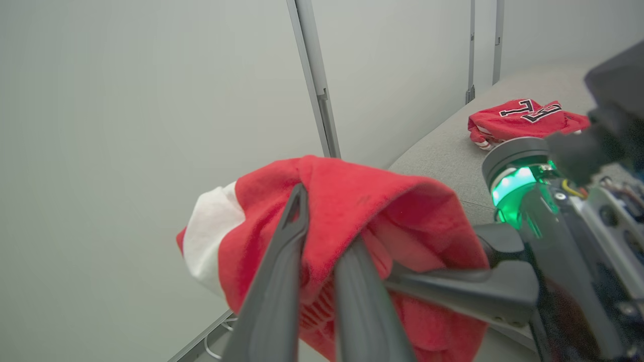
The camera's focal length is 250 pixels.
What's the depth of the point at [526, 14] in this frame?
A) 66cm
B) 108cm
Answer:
B)
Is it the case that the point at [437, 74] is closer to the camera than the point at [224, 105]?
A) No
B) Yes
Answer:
A)
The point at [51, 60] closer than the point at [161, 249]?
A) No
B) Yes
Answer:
B)
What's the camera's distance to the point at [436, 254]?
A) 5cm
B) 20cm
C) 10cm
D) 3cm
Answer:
C)
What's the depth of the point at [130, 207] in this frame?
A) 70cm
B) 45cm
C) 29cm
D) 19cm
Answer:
B)
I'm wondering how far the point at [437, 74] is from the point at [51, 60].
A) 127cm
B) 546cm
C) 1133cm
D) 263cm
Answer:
A)
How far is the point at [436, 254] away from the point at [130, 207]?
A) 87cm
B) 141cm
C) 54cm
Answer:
C)
